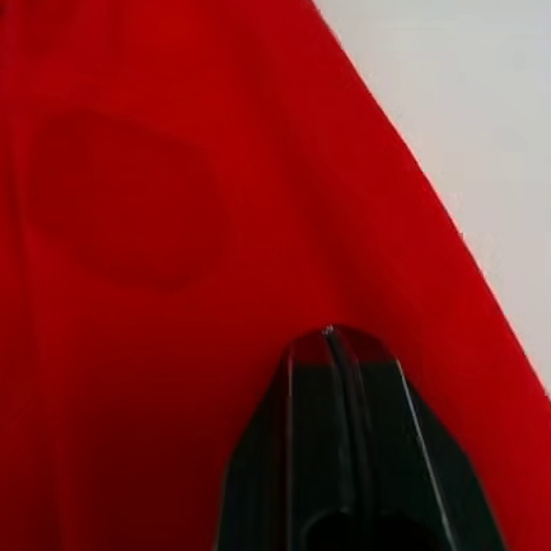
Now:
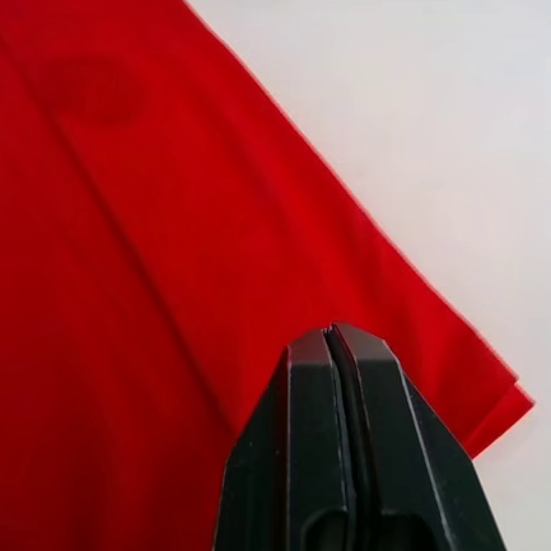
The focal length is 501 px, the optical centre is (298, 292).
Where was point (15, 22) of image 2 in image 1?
[110, 12]
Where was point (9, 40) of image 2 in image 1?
[88, 43]
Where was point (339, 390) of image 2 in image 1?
on the gripper
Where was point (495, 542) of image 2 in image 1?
on the gripper
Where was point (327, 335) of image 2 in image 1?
on the gripper
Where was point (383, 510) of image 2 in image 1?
on the gripper
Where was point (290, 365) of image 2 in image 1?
on the gripper
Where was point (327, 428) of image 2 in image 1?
on the gripper
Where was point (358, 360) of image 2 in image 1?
on the gripper
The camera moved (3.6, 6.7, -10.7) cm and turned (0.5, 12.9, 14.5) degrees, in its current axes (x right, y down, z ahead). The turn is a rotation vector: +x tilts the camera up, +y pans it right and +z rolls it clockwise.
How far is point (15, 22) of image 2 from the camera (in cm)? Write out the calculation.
Match in image 1: (110, 12)
Lens distortion: small
Corrected for the turn = (110, 12) rotated by (-0.5, -12.9, -14.5) degrees = (-108, 58)
Shift in x = -108 - 15 = -123 px
Pixels from centre = -108 - 298 = -406 px
Depth = (focal length × move right - pixels from centre × move ahead) / shift = (501 × 3.6 - (-406) × (-10.7)) / (-123) = (1803.6 - 4344.2) / (-123) = -2540.6 / (-123) = 20.7 cm
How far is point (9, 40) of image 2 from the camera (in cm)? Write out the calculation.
Match in image 1: (88, 43)
Lens distortion: small
Corrected for the turn = (88, 43) rotated by (-0.5, -12.9, -14.5) degrees = (-127, 96)
Shift in x = -127 - 9 = -136 px
Pixels from centre = -127 - 298 = -425 px
Depth = (focal length × move right - pixels from centre × move ahead) / shift = (501 × 3.6 - (-425) × (-10.7)) / (-136) = (1803.6 - 4547.5) / (-136) = -2743.9 / (-136) = 20.2 cm
